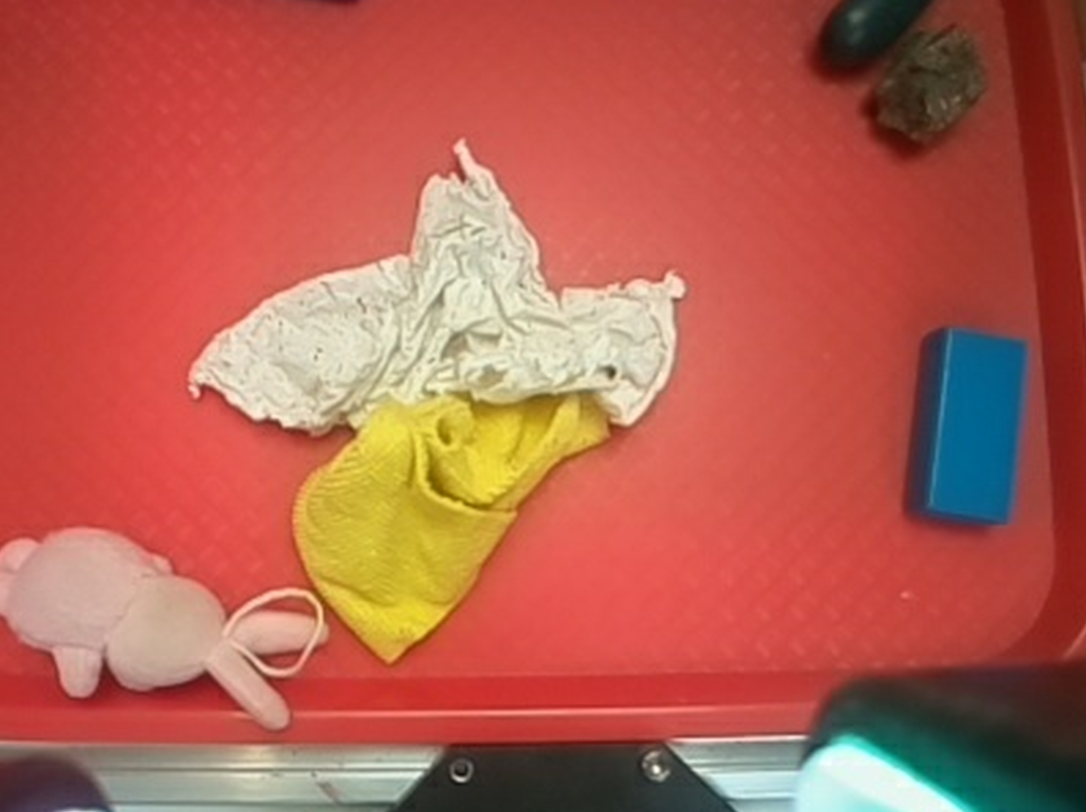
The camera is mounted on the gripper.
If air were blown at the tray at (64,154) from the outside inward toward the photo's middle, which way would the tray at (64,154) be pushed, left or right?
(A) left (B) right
B
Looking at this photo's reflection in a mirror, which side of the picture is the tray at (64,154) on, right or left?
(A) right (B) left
A
